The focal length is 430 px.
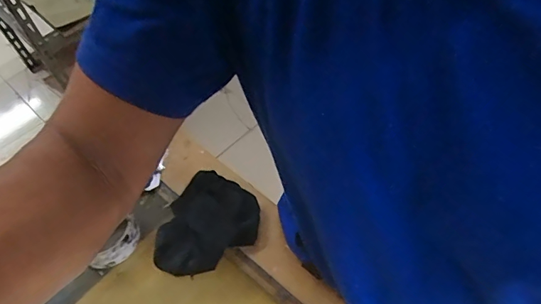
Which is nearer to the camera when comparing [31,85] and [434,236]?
[434,236]

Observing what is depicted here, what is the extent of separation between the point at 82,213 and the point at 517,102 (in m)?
0.238

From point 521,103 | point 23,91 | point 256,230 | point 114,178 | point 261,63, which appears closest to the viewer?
point 521,103

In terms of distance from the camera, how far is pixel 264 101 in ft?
0.908

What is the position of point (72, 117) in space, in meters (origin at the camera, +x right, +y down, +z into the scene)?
(-0.130, -0.023, 0.282)

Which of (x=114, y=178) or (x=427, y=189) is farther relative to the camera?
(x=114, y=178)

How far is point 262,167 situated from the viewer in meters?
0.754

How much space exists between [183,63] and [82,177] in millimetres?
94

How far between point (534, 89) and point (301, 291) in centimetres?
41.0

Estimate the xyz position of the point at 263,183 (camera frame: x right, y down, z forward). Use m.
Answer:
(-0.012, 0.055, 0.746)

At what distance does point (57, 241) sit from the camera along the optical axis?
0.242 metres

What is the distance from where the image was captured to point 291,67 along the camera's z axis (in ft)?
0.766

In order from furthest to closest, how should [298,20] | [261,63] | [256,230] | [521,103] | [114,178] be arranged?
1. [256,230]
2. [114,178]
3. [261,63]
4. [298,20]
5. [521,103]

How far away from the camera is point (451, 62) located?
17.9cm

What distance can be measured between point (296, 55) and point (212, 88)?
93 millimetres

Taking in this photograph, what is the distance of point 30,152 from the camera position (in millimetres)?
270

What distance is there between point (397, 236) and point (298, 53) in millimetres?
137

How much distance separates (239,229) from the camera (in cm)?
54.0

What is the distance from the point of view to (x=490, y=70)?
0.172 m

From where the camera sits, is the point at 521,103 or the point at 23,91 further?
the point at 23,91

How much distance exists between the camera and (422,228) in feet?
0.844

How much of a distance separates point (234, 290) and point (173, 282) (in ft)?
0.257

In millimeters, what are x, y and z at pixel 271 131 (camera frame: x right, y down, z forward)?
(1, -14, 293)
